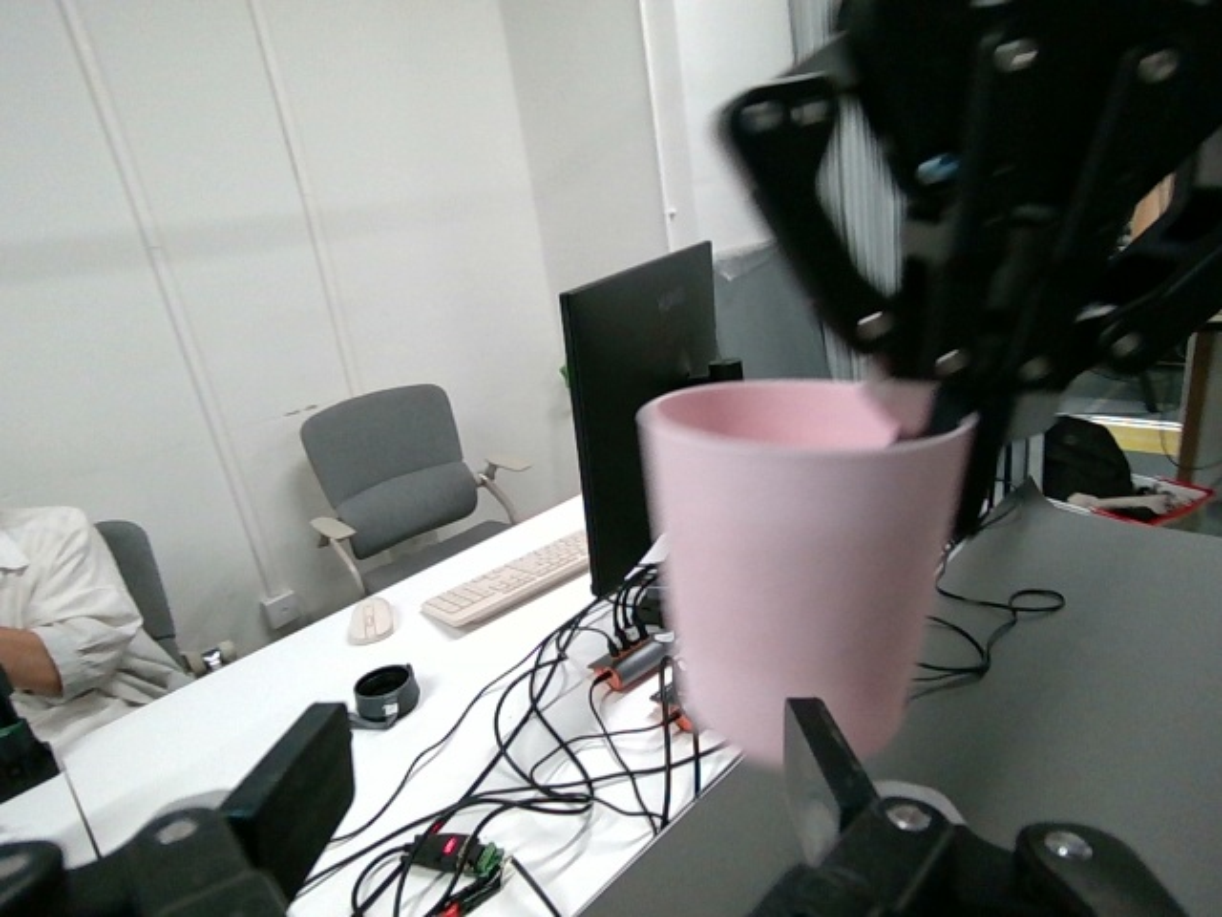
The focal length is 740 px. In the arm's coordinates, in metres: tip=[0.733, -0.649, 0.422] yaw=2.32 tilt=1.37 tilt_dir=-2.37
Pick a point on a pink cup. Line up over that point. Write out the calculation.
Pink cup: at (804, 516)
Where the gripper would land: below the picture
Error right in the picture ~ 0.064 m
Error up in the picture ~ 0.044 m
Picture right, in the arm's axes = (cos(yaw), sin(yaw)) = (cos(2.32), sin(2.32)) = (-0.681, 0.732)
Picture up, in the arm's axes = (-sin(yaw), cos(yaw)) = (-0.732, -0.681)
Move = error right * picture right + error up * picture up = 0.064 * (-0.681, 0.732) + 0.044 * (-0.732, -0.681) = (-0.076, 0.017) m
Goal = tip + move = (0.733, -0.649) + (-0.076, 0.017) = (0.657, -0.632) m
Distance to move = sqrt((-0.076)**2 + 0.017**2) = 0.078 m
Lined up already (within 0.02 m)? 0.078 >= 0.02, so no
